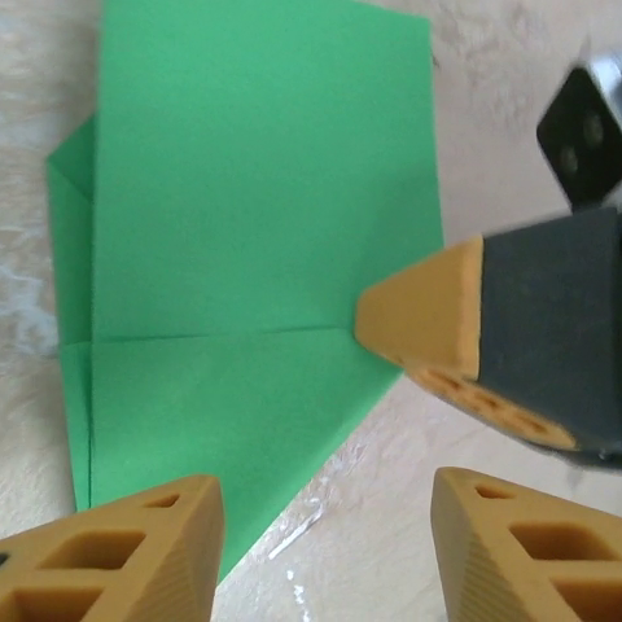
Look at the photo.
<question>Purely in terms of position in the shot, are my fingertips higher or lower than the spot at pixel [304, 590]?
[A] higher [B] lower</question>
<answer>A</answer>
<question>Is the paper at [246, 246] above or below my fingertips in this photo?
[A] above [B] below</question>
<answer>A</answer>
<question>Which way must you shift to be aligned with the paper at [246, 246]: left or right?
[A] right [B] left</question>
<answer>B</answer>
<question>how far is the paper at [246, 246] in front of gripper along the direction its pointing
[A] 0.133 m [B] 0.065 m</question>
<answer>B</answer>
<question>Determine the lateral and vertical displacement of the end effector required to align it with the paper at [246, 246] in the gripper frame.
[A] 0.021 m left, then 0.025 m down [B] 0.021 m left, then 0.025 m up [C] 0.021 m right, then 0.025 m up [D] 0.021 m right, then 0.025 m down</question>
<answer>B</answer>
